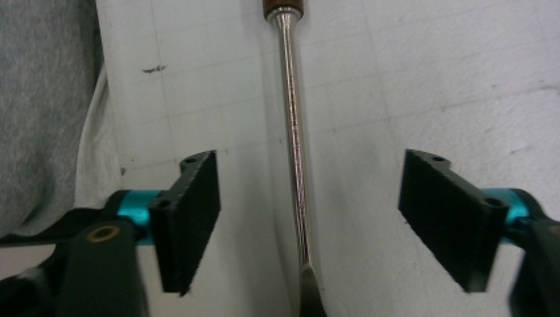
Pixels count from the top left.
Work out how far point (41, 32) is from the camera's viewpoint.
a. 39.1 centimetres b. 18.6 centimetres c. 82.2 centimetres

b. 18.6 centimetres

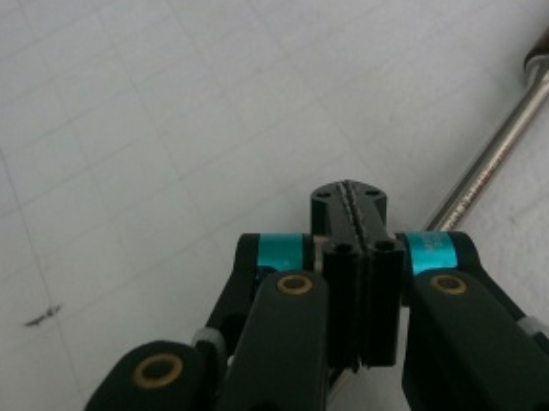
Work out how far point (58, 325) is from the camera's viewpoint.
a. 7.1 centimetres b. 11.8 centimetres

b. 11.8 centimetres

